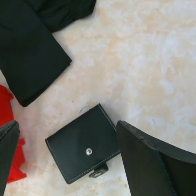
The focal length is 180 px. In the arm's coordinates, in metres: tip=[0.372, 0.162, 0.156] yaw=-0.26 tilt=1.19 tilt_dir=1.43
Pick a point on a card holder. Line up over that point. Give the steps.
Card holder: pixel (83, 143)
Spot straight below the gripper: (93, 137)
Gap right in the image ≈ -0.014 m
Gap up in the image ≈ -0.008 m
Image right, in the arm's axes = (cos(yaw), sin(yaw)) = (cos(-0.26), sin(-0.26)) = (0.966, -0.257)
Image up, in the arm's axes = (-sin(yaw), cos(yaw)) = (0.257, 0.966)
Move = gap right × image right + gap up × image up = -0.014 × (0.966, -0.257) + (-0.008) × (0.257, 0.966) = (-0.016, -0.004) m
Goal = tip + move = (0.372, 0.162) + (-0.016, -0.004) = (0.356, 0.158) m
Distance to move = √((-0.016)² + (-0.004)²) = 0.016 m
Lined up before moving (within 0.02 m)? 0.016 < 0.02, so yes
